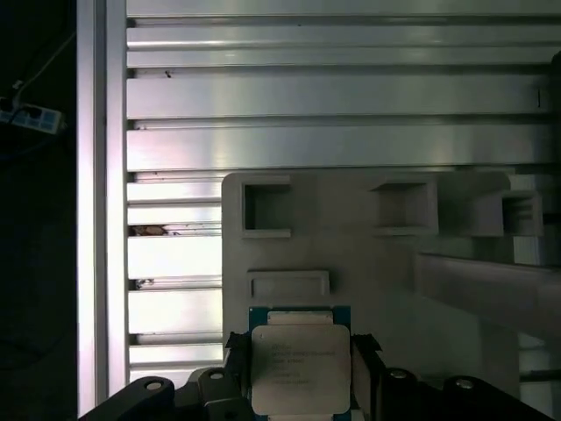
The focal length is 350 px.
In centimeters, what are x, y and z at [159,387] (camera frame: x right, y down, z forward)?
(-3.6, 5.1, 10.1)

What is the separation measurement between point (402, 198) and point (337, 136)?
0.07 meters

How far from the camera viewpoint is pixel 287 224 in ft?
0.83

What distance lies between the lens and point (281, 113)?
263 mm

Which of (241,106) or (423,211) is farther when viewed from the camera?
(241,106)

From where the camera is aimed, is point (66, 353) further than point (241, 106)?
Yes

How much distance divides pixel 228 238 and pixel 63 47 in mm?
1186

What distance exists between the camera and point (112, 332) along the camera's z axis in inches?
9.89

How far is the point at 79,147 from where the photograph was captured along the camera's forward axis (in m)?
0.26

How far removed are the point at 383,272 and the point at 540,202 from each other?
0.11 meters

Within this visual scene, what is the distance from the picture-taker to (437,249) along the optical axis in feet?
0.84

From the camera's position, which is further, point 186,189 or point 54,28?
point 54,28

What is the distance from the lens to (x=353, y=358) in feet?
0.46

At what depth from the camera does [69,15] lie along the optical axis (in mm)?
1088

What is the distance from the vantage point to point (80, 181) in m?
0.26

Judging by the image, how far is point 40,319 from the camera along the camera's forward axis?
1031 mm

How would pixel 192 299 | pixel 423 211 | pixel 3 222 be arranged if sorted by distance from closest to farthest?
pixel 423 211
pixel 192 299
pixel 3 222

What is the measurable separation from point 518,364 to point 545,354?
0.03 m

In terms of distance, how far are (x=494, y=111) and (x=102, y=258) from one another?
1.051ft

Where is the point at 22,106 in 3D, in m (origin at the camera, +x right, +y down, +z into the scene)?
(-0.782, -0.328, 1.038)

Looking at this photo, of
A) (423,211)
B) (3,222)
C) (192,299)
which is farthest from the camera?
(3,222)

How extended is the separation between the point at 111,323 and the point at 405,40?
1.016ft

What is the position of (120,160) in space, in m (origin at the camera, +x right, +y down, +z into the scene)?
(-0.120, -0.040, 0.258)
